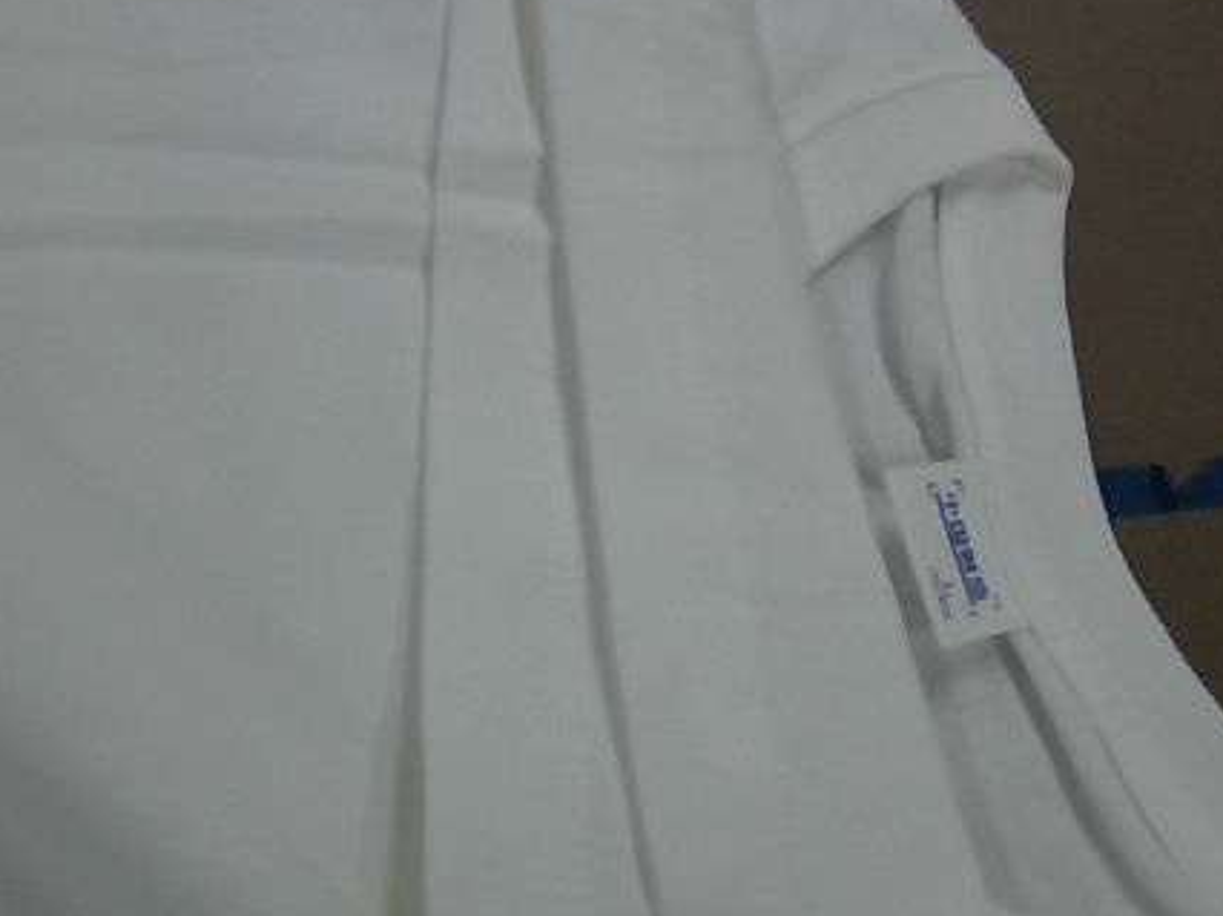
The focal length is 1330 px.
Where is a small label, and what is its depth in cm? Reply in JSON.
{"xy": [940, 501], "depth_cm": 22.8}
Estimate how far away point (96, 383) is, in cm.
19.4
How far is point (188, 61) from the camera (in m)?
0.218
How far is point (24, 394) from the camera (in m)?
0.190
